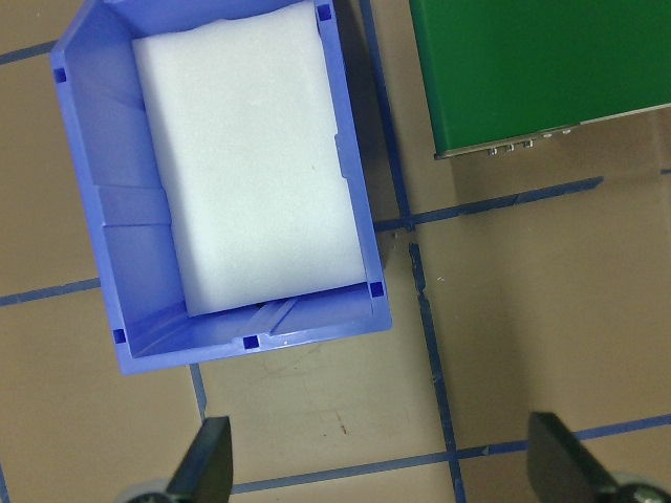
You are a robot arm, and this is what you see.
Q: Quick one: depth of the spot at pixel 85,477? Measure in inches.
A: 20.3 inches
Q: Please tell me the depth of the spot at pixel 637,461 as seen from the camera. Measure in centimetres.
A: 46.3 centimetres
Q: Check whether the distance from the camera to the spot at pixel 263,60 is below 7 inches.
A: nope
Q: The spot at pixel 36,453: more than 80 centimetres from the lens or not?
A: nope
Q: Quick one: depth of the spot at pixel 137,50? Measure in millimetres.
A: 433 millimetres
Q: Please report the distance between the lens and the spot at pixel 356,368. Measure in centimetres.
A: 47.9 centimetres
